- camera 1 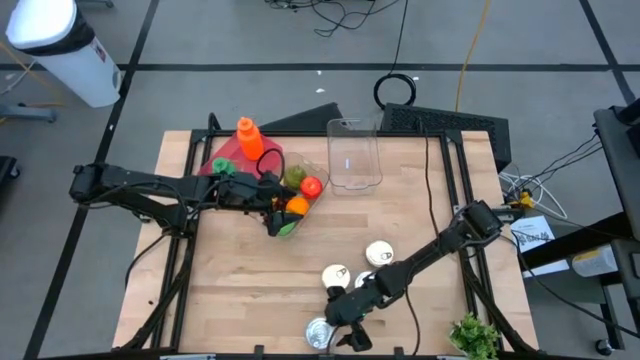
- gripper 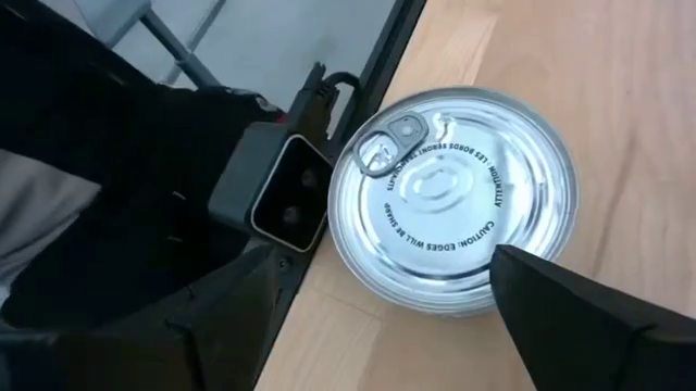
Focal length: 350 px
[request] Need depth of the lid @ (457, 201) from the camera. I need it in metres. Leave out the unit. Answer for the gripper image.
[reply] 0.111
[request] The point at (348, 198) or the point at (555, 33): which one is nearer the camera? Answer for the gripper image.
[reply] point at (348, 198)
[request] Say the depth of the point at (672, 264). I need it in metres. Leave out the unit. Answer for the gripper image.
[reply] 0.113
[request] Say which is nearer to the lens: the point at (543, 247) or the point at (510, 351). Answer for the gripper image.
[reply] point at (543, 247)
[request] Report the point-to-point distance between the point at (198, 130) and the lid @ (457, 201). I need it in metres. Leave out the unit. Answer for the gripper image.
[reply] 0.482
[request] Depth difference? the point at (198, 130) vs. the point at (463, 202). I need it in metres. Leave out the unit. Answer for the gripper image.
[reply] 0.399
